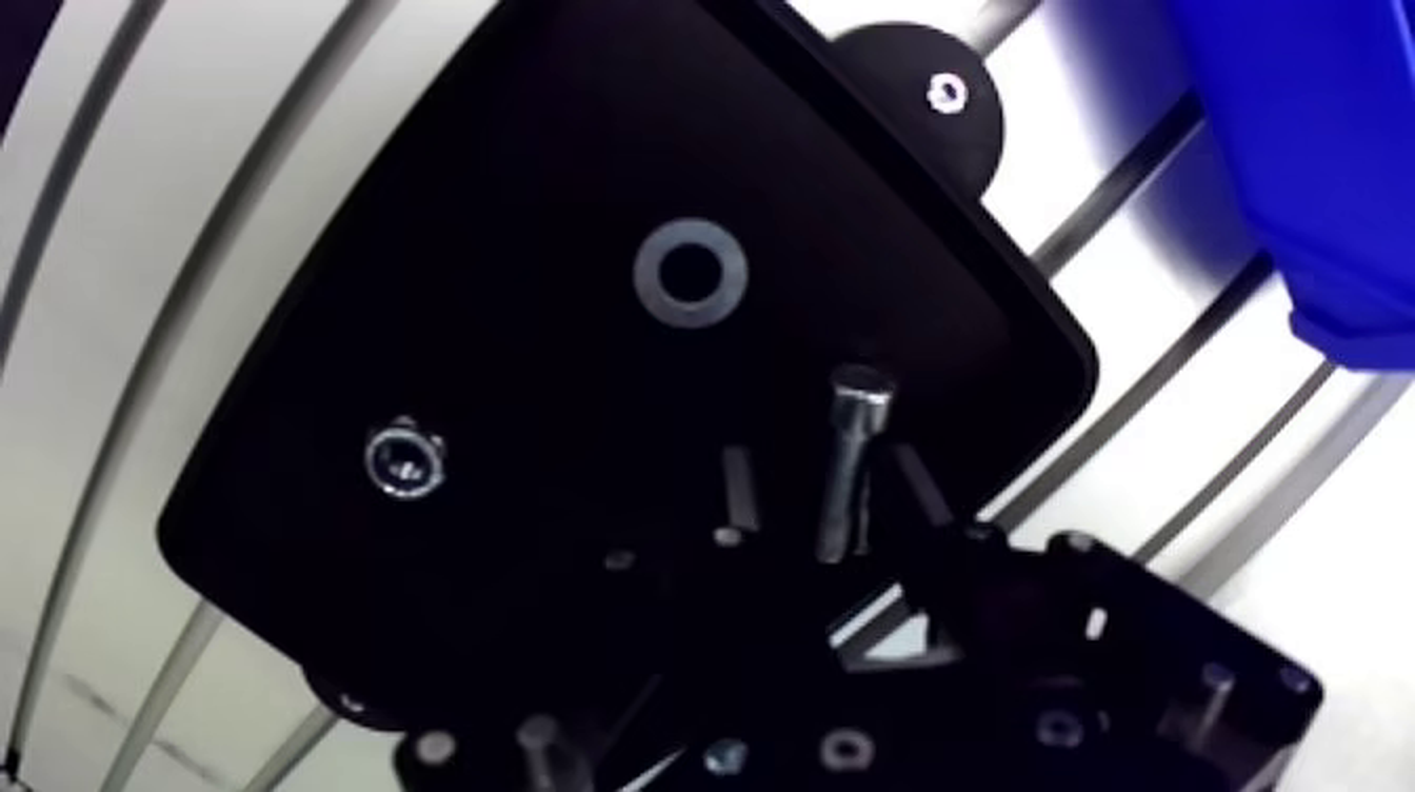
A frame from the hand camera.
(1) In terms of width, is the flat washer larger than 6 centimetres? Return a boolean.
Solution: false
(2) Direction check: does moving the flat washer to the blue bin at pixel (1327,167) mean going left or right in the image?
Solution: right
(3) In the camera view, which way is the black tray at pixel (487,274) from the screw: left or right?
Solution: left
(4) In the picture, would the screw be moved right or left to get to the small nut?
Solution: left
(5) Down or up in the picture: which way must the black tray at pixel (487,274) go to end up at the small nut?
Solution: down
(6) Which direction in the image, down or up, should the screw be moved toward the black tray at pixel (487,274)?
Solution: down
